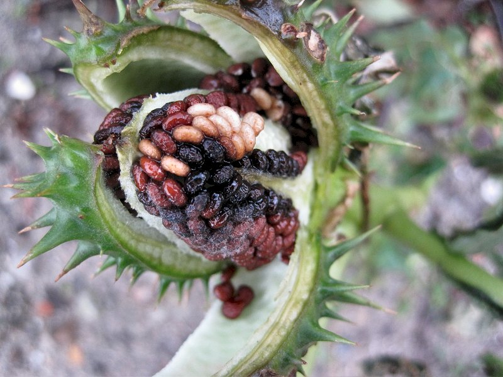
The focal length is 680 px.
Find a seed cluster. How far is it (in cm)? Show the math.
Location: (215, 182)
Edge pixels: (152, 110), (285, 261)
Apparent size = √((285 - 152)² + (261 - 110)²) = 201 px
Real size ≈ 2.4 cm
Depth = focal length · real size / apparent size = 680 · 2.4 / 201 = 8.1 cm
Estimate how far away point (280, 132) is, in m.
0.095
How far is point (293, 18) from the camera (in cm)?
8.2
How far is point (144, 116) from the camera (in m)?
0.083
